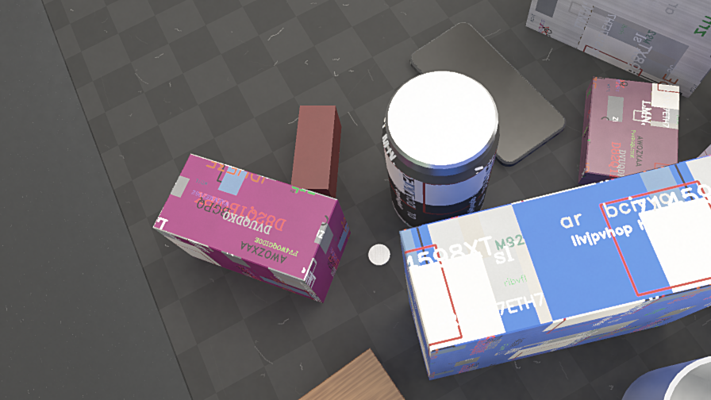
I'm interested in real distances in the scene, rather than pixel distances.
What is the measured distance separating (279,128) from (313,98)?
4.3 centimetres

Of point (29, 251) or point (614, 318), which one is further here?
point (29, 251)

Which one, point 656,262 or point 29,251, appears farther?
point 29,251

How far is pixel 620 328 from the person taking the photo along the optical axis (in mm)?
372

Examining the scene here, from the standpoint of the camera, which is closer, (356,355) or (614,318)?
(614,318)

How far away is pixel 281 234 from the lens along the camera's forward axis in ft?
1.34

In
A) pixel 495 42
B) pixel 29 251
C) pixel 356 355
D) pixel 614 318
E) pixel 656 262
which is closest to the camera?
pixel 656 262

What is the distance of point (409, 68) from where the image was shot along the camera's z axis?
0.54m

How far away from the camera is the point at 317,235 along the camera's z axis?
0.40 m

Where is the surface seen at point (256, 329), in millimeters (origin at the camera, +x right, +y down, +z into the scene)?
(-81, 106, 465)

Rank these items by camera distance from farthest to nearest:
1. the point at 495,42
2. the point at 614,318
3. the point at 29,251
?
the point at 29,251 → the point at 495,42 → the point at 614,318

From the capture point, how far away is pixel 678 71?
1.565 feet

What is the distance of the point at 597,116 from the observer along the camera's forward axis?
0.47m

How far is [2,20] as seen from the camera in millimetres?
1125

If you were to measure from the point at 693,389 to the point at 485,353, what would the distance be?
190 millimetres

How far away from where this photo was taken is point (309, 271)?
0.40 metres

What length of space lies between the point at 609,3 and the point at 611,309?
302 millimetres

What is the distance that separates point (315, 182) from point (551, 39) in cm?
26.6

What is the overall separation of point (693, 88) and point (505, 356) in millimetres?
291

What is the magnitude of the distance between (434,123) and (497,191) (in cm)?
14.5

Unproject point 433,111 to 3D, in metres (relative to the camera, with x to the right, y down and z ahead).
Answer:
(0.051, -0.058, 0.368)

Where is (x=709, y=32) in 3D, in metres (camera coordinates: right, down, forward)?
(0.268, -0.126, 0.428)

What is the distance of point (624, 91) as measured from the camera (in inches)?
18.80
